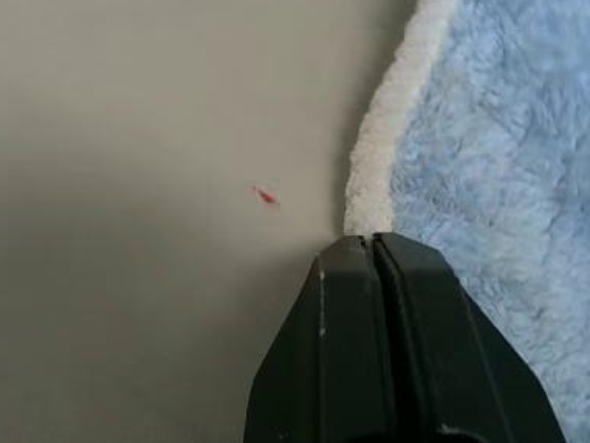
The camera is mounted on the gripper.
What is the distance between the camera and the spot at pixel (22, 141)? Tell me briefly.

From where the picture was taken, the spot at pixel (22, 141) is about 9.4 cm away.

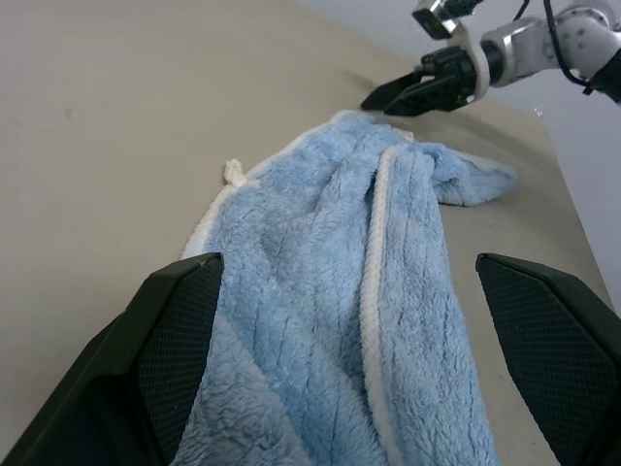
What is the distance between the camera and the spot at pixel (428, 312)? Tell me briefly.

From where the picture was taken, the spot at pixel (428, 312) is about 16.7 cm away.

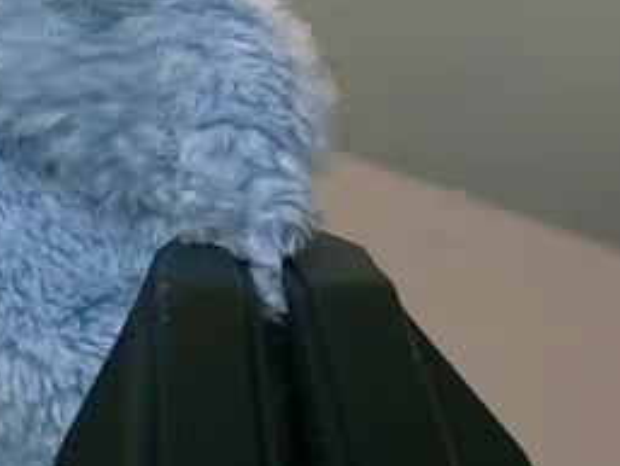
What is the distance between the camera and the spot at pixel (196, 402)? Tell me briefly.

From where the picture was taken, the spot at pixel (196, 402) is about 6.9 cm away.

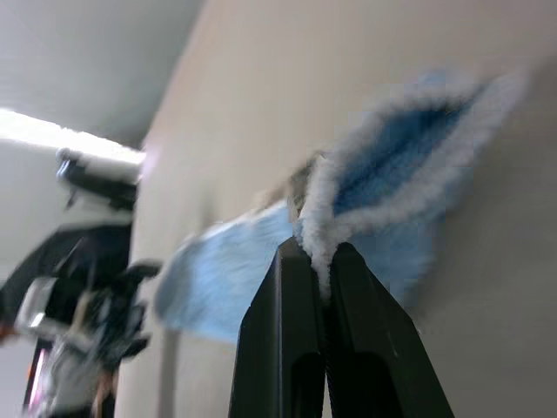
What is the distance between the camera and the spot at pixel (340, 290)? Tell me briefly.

From where the picture was taken, the spot at pixel (340, 290) is about 6.9 cm away.

